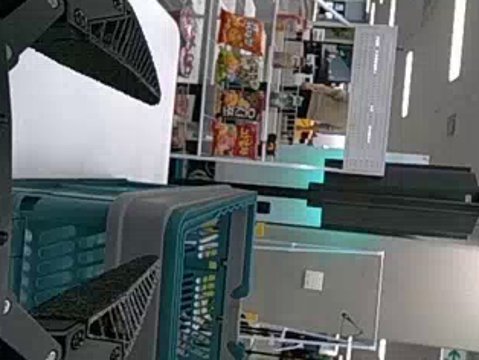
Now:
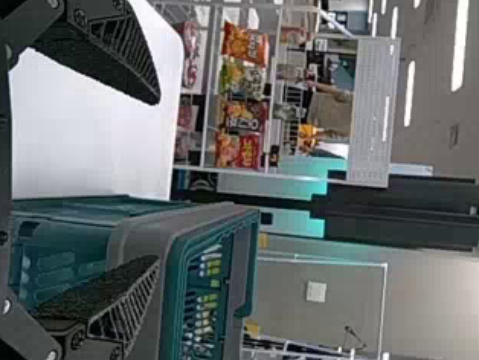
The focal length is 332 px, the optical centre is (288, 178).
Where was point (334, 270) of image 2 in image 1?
[332, 259]
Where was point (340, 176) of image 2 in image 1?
[337, 164]
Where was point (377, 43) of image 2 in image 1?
[374, 31]
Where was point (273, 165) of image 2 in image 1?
[270, 154]
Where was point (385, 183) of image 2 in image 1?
[381, 172]
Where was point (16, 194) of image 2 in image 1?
[16, 175]
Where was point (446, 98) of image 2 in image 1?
[443, 87]
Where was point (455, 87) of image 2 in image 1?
[453, 76]
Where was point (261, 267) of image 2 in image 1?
[259, 254]
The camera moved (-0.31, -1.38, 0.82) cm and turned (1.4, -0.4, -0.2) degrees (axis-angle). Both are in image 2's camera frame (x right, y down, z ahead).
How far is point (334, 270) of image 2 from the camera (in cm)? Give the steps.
Same point in image 1: (332, 259)
Lens distortion: small
Without the rotation = (332, 259) rotated by (-1.4, 0.4, 0.2) degrees = (334, 268)
Parallax in y = 268 - 270 = -2 px, too small to triangulate
Estimated depth ≈ 222.1 cm
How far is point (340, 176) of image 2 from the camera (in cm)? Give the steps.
Same point in image 1: (337, 164)
Lens distortion: small
Without the rotation = (337, 164) rotated by (-1.4, 0.4, 0.2) degrees = (339, 172)
Parallax in y = 172 - 176 = -4 px, too small to triangulate
Estimated depth ≈ 162.8 cm
